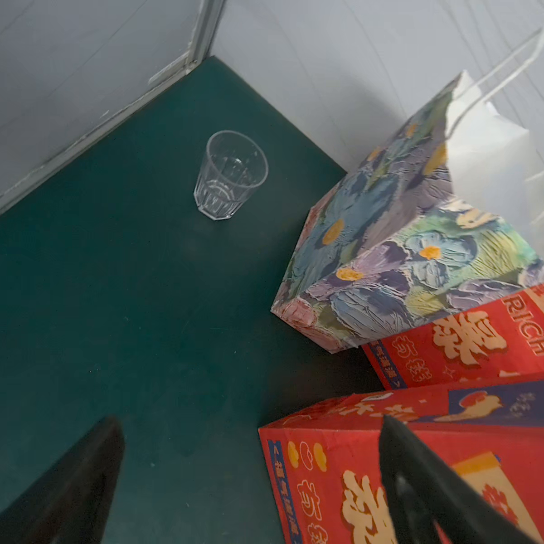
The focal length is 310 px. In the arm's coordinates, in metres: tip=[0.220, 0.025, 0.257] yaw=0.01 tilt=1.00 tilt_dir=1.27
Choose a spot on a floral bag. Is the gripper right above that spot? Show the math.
Floral bag: at (383, 263)
Where the gripper would land: (137, 428)
Error right in the picture ≈ 0.171 m
Error up in the picture ≈ 0.127 m
Picture right, in the arm's axes = (cos(yaw), sin(yaw)) = (cos(0.01), sin(0.01)) = (1.000, 0.010)
Picture up, in the arm's axes = (-sin(yaw), cos(yaw)) = (-0.010, 1.000)
Move = error right * picture right + error up * picture up = 0.171 * (1.000, 0.010) + 0.127 * (-0.010, 1.000) = (0.170, 0.129) m
Target = tip + move = (0.220, 0.025) + (0.170, 0.129) = (0.390, 0.154) m
Distance to move = sqrt(0.170^2 + 0.129^2) = 0.213 m
Lined up (within 0.02 m)? 0.213 >= 0.02, so no
